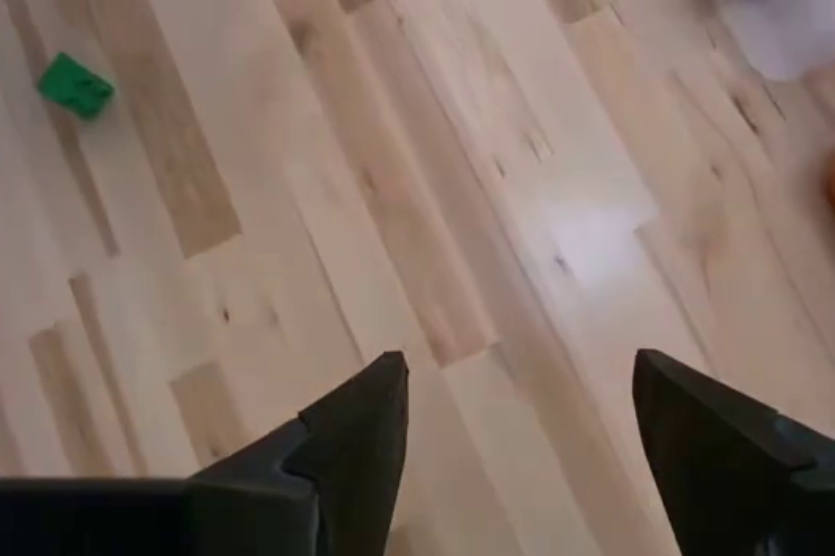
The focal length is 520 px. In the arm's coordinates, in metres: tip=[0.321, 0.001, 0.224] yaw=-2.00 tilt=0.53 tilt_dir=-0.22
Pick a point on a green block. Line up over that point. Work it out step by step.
Green block: at (75, 84)
Going straight down, the gripper lands at: (525, 374)
Offset right in the image ≈ -0.312 m
Offset up in the image ≈ 0.198 m
Image right, in the arm's axes = (cos(yaw), sin(yaw)) = (cos(-2.00), sin(-2.00)) = (-0.416, -0.909)
Image up, in the arm's axes = (-sin(yaw), cos(yaw)) = (0.909, -0.416)
Move = offset right × image right + offset up × image up = -0.312 × (-0.416, -0.909) + 0.198 × (0.909, -0.416) = (0.310, 0.201) m
Goal = tip + move = (0.321, 0.001) + (0.310, 0.201) = (0.631, 0.202) m
Distance to move = √(0.310² + 0.201²) = 0.369 m
Lined up to begin with (within 0.02 m)? 0.369 ≥ 0.02, so no
